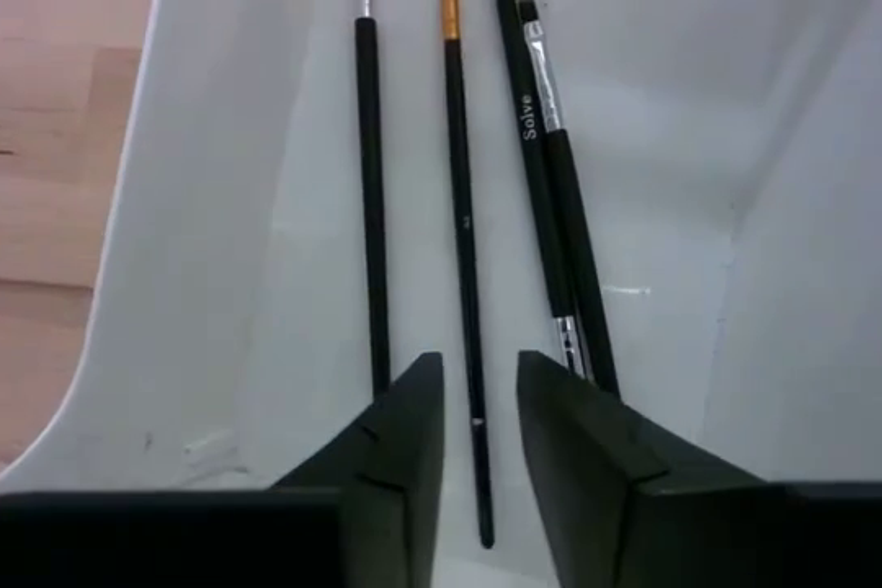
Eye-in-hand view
shift to point the jaws at the thin dark brush at [463, 245]:
Left 0.5 centimetres and up 1.7 centimetres.
approach-axis distance from the jaw tips to the thin dark brush at [463, 245]:
4.3 centimetres.
